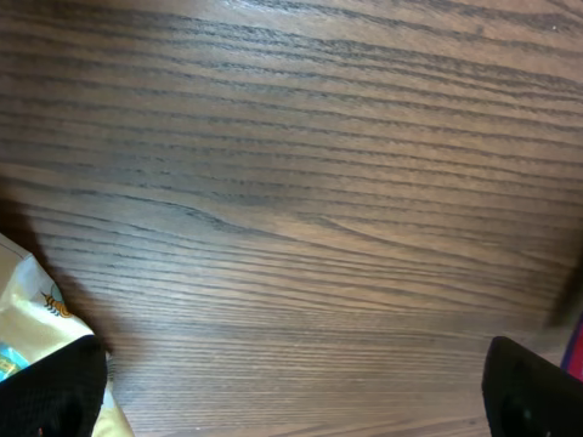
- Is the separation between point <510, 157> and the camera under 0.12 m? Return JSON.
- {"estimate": false}
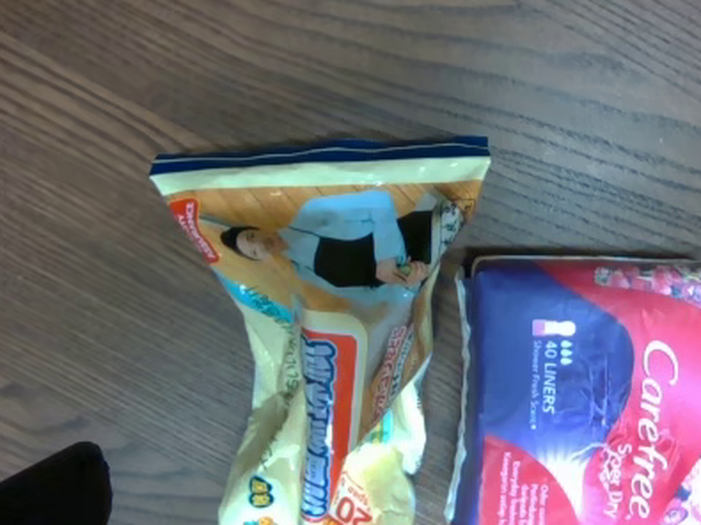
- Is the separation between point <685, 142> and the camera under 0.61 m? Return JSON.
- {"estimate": true}
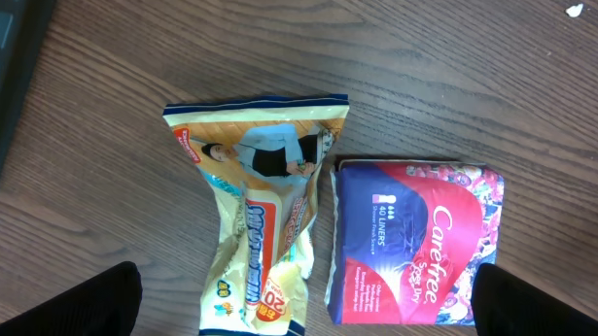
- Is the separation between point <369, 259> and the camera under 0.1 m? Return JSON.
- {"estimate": false}
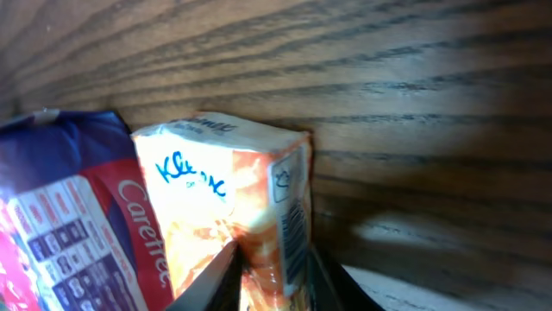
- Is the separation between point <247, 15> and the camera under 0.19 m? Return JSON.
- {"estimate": true}
